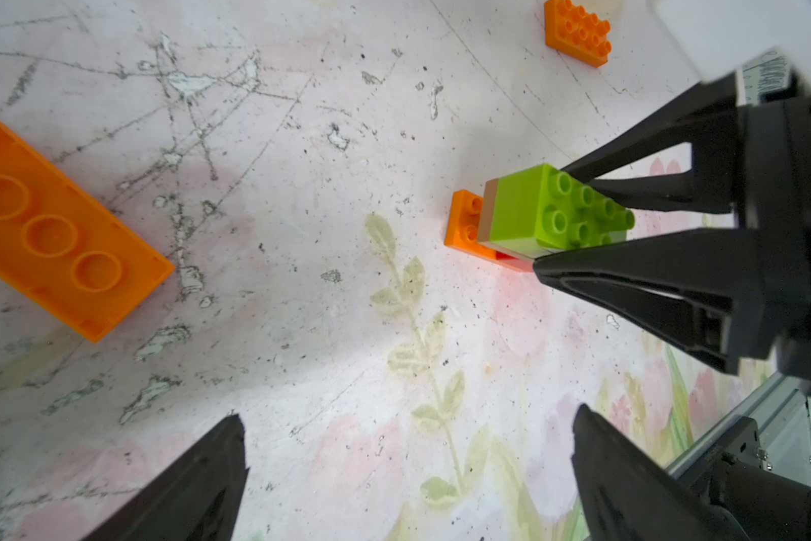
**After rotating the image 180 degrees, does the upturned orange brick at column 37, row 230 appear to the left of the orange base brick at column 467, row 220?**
no

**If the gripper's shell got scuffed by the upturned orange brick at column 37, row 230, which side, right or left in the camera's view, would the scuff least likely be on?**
right

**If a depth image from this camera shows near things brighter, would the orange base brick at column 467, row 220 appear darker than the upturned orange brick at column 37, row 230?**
yes

